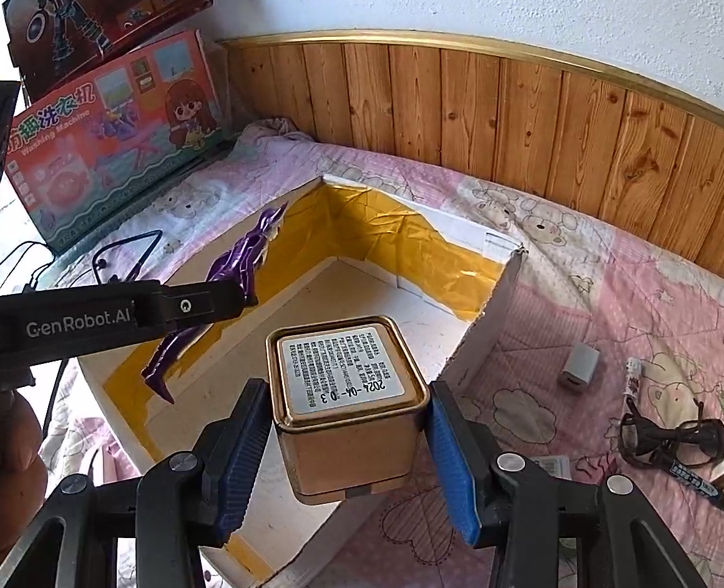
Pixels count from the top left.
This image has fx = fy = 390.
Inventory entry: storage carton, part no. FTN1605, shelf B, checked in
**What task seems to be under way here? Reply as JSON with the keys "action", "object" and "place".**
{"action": "picking up or placing", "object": "gold-coloured tin", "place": "open shallow box"}

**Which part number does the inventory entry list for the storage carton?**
FTN1605

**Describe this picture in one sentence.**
A gripper holds a small metallic container with a printed label above an open, shallow box resting on a pink patterned cloth, with wood panelling behind.

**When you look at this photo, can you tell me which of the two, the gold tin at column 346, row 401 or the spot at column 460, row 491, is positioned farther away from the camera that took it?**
gold tin at column 346, row 401

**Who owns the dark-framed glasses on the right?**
Can't tell from the photo.

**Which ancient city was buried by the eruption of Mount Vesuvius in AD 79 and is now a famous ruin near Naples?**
Pompeii was buried by that eruption.

